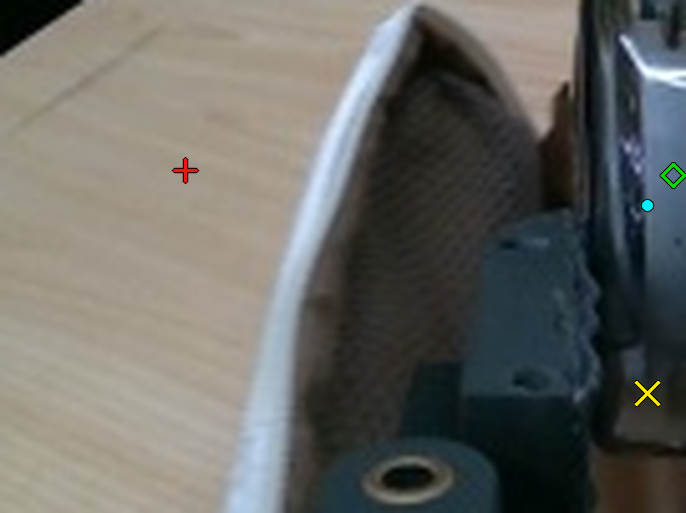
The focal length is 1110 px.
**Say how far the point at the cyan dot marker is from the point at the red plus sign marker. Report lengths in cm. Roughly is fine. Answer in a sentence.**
The vector from the point at the cyan dot marker to the point at the red plus sign marker has a length of 38 centimeters.

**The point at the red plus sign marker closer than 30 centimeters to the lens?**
No

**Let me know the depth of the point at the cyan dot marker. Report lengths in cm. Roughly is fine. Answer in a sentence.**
The depth of the point at the cyan dot marker is 9 centimeters.

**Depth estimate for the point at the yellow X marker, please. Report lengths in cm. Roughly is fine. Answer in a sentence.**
The point at the yellow X marker has a depth from the camera of 9 centimeters.

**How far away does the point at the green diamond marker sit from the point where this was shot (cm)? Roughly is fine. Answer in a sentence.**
The point at the green diamond marker has a depth from the camera of 9 centimeters.

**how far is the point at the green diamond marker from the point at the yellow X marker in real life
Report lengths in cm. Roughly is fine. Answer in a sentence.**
As the crow flies, the point at the yellow X marker to the point at the green diamond marker is 2 centimeters.

